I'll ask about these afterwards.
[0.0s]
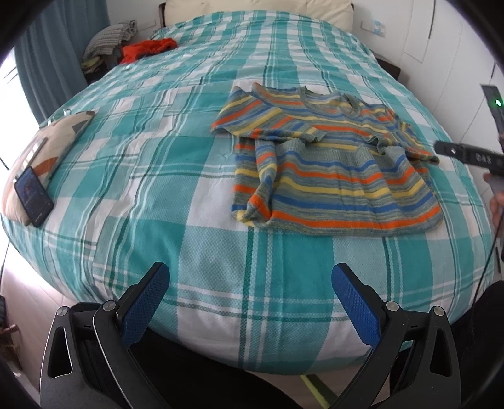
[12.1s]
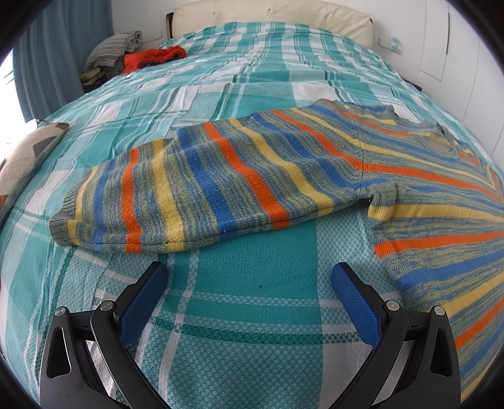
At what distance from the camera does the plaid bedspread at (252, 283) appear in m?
0.088 meters
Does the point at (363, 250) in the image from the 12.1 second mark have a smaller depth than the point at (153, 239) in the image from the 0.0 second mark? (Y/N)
Y
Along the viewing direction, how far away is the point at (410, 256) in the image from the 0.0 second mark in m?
0.189 meters
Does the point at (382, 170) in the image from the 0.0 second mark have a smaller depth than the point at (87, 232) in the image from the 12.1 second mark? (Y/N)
N
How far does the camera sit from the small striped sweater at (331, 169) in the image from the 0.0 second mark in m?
0.253 meters
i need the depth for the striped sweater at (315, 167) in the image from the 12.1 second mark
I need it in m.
0.129 meters
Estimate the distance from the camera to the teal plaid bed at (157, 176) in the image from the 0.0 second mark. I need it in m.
0.267 meters
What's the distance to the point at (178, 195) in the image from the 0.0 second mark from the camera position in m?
0.246 meters
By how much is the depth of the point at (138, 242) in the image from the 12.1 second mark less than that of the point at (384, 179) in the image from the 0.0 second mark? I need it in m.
0.126 meters
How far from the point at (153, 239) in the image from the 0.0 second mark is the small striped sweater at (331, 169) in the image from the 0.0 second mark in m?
0.252 meters
